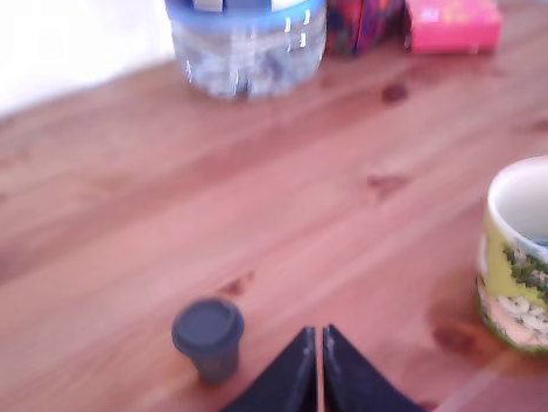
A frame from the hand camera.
Prompt: Where along the depth axis is the black capsule at (208, 337), counting from the camera?
Response: 0.256 m.

Prompt: Need depth of the point at (264, 333) from the camera.
Response: 0.305 m.

Prompt: The black capsule at (208, 337) is how far from the point at (431, 96)?
Response: 0.343 m.

Prompt: How much distance separates the camera from the point at (223, 91)?
Response: 0.506 m.

Prompt: From the camera, how far is the point at (412, 197)?
Response: 0.386 m.

